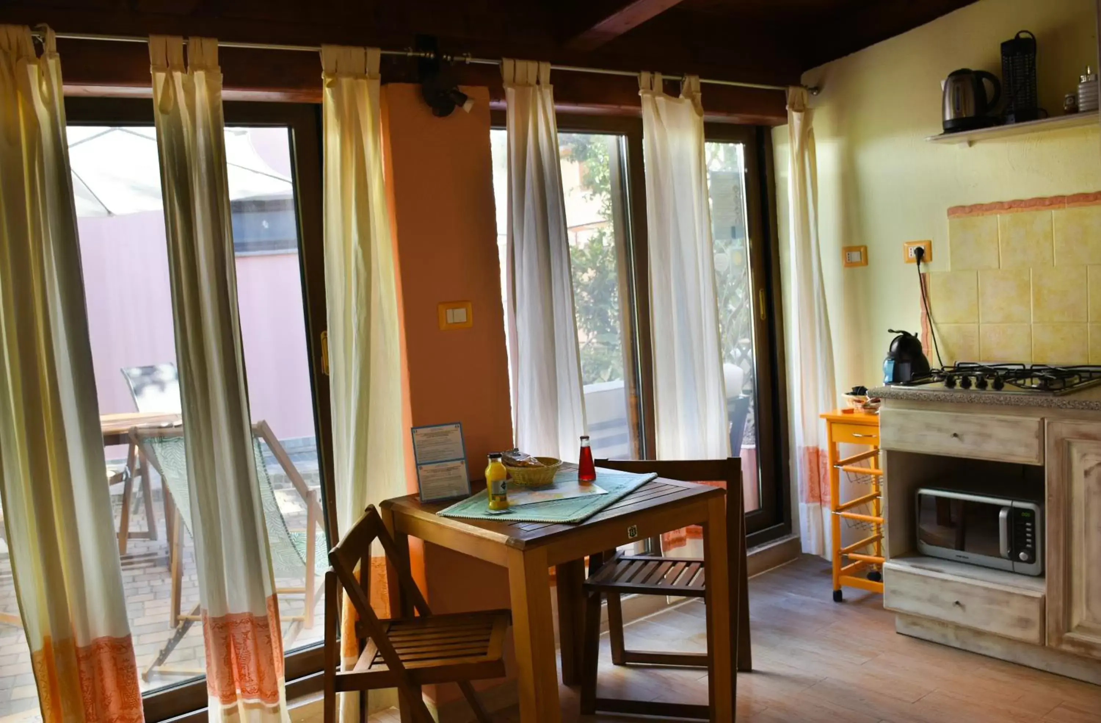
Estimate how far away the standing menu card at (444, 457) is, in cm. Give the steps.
Endpoints: (436, 424), (445, 499)
Real size ≈ 22.8 cm
Size in the image = √((445 - 436)² + (499 - 424)²) = 76 px
Focal length ≈ 920 px
Distance from the camera = focal length · real size / size in the image = 920 · 22.8 / 76 = 276.0 cm
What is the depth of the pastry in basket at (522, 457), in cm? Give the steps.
Endpoints: (502, 461), (540, 461)
Real size ≈ 11.8 cm
Size in the image = 540 - 502 = 38 px
Distance from the camera = focal length · real size / size in the image = 920 · 11.8 / 38 = 285.7 cm
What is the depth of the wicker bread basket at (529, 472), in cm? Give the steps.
Endpoints: (506, 467), (561, 464)
Real size ≈ 16.5 cm
Size in the image = √((561 - 506)² + (467 - 464)²) = 55 px
Distance from the camera = focal length · real size / size in the image = 920 · 16.5 / 55 = 276.0 cm
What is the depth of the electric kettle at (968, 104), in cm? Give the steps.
Endpoints: (969, 68), (969, 130)
Real size ≈ 22.6 cm
Size in the image = 130 - 68 = 62 px
Distance from the camera = focal length · real size / size in the image = 920 · 22.6 / 62 = 335.4 cm
